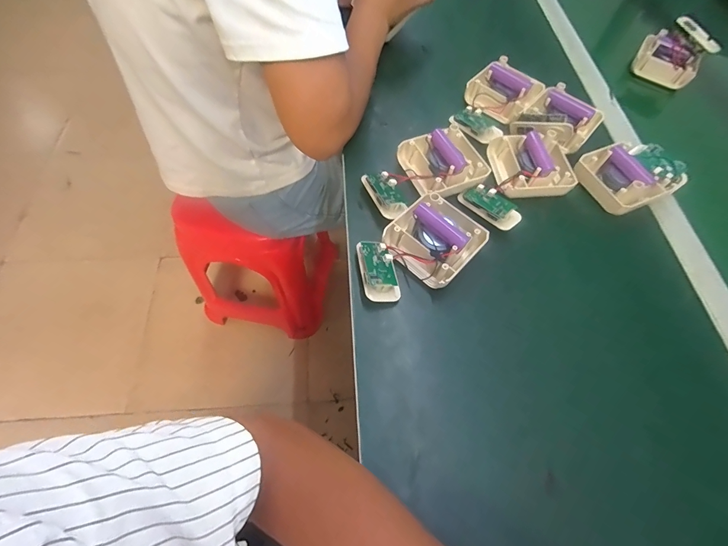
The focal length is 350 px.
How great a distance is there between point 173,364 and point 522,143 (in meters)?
1.112

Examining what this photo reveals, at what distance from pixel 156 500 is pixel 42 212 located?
4.933 feet

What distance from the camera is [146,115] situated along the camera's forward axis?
51.2 cm

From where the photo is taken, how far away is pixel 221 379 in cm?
108.3

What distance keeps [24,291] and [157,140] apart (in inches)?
39.36

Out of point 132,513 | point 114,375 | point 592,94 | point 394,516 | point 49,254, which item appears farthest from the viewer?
point 49,254

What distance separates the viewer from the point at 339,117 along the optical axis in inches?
16.98

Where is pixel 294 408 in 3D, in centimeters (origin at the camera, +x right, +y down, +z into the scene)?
(-19.9, 38.7, 100.7)

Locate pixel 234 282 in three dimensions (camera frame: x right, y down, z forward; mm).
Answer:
(-429, 31, 1175)

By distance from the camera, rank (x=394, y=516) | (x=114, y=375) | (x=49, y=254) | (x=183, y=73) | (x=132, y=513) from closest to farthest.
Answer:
(x=132, y=513) → (x=394, y=516) → (x=183, y=73) → (x=114, y=375) → (x=49, y=254)

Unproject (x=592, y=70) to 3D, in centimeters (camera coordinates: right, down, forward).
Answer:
(38.8, -34.3, 60.1)

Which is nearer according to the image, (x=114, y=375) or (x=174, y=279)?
(x=114, y=375)

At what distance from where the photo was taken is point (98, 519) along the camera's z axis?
16.0 cm

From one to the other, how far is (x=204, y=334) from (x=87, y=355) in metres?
0.342

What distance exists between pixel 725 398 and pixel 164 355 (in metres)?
1.244

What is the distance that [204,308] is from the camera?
116.7cm

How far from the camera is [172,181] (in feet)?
1.968

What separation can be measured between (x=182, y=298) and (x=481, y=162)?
107.7cm

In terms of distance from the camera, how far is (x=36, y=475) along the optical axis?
15.5cm

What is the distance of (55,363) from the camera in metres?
1.060

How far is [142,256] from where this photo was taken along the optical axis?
1.218 metres

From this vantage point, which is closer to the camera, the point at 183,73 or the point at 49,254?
the point at 183,73

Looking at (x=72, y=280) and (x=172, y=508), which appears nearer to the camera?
(x=172, y=508)
